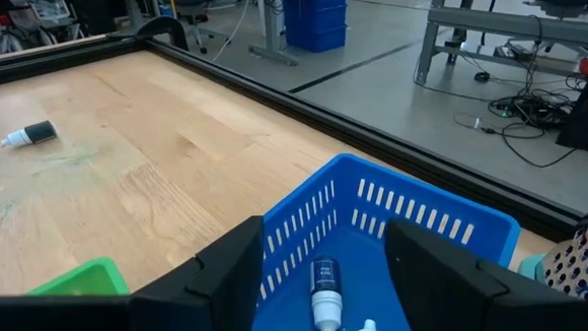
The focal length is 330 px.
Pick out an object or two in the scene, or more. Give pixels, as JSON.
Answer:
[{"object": "slotted blue basket", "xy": [390, 212]}]

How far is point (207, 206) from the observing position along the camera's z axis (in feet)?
0.89

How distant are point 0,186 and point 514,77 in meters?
3.20

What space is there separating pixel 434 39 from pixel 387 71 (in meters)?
0.45

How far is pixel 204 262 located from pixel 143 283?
17.2 cm

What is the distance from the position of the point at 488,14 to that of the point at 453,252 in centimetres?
250.8

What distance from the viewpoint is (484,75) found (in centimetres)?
262.8

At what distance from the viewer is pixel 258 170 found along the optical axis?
0.31m

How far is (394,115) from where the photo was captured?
7.158 feet

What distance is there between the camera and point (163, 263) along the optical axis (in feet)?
0.74

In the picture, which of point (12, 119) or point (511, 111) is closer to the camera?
point (12, 119)

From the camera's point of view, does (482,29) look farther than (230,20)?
No

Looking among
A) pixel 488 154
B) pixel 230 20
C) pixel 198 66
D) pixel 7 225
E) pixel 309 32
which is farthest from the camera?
pixel 230 20

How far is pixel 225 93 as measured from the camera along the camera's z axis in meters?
0.46

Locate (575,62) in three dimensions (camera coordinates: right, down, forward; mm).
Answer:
(1773, -648, 2081)

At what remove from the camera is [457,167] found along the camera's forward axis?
281 mm

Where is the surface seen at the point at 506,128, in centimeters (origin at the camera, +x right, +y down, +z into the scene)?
(130.2, -22.6, 201.4)

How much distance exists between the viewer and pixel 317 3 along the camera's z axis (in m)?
2.93
